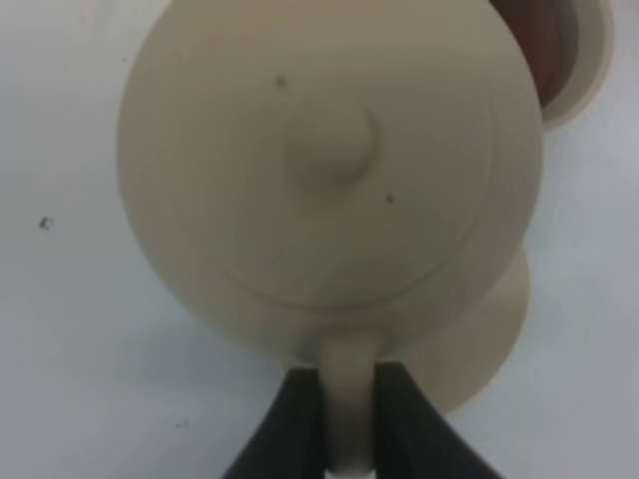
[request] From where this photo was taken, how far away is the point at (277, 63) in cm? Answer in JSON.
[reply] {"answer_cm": 13}
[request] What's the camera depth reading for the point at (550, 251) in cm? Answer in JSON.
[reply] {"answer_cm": 27}
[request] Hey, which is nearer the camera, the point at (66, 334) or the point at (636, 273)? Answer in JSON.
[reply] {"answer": "point at (66, 334)"}
